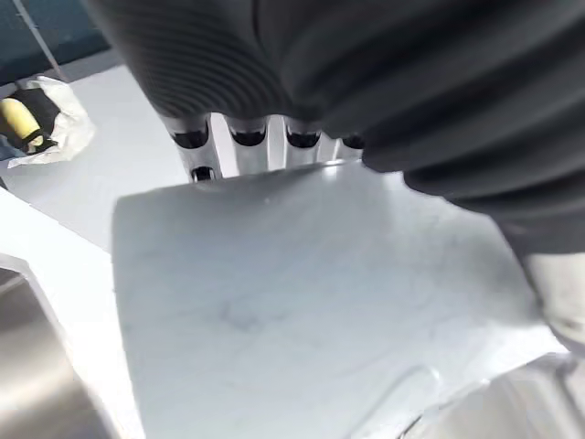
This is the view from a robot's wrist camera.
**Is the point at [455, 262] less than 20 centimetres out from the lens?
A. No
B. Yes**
B

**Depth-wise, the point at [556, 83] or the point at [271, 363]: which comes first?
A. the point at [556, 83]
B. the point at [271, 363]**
A

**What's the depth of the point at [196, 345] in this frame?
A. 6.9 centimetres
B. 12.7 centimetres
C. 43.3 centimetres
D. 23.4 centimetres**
A

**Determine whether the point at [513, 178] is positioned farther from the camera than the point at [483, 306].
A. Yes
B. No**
B

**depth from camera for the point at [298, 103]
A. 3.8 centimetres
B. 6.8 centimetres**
B

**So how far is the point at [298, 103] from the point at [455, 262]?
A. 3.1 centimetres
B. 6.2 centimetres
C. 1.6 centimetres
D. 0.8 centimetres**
B

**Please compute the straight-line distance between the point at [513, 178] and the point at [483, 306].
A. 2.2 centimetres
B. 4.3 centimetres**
B

